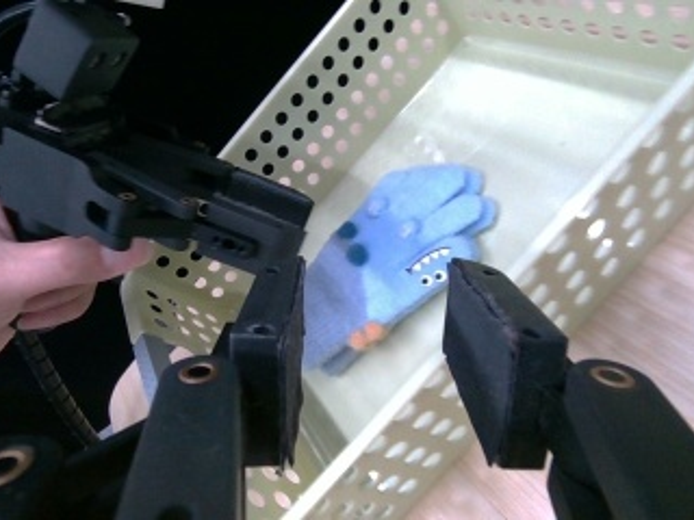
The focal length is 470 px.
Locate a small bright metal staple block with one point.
Can't see any small bright metal staple block
Can the camera see the basket wall right now? Write 1 for yes and 0 for no.
1
Please report the distance between the lens and the surface at (35, 27). Measure in mm. Leave out the unit.
161
